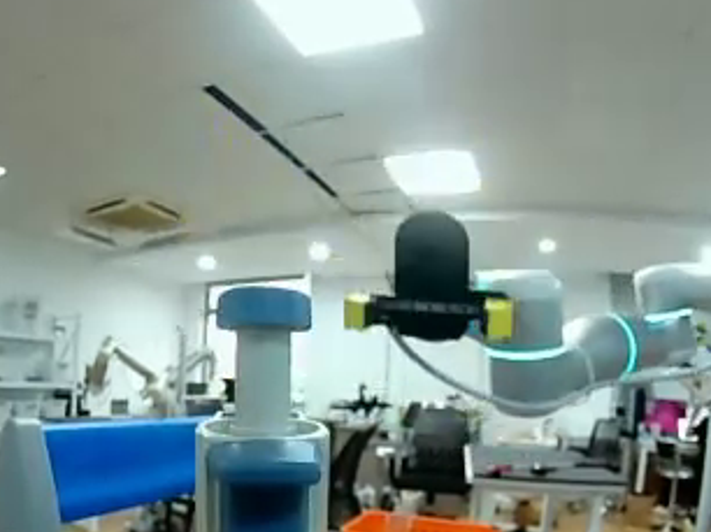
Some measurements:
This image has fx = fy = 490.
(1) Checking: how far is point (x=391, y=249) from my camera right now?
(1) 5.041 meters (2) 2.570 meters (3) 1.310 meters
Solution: (1) 5.041 meters
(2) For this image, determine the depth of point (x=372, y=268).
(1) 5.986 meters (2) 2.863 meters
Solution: (1) 5.986 meters
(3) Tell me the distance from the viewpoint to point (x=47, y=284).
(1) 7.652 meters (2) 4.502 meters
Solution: (2) 4.502 meters
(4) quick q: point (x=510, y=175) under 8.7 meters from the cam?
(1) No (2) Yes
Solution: (2) Yes
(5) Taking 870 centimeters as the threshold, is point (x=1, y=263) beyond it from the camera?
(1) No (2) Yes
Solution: (1) No
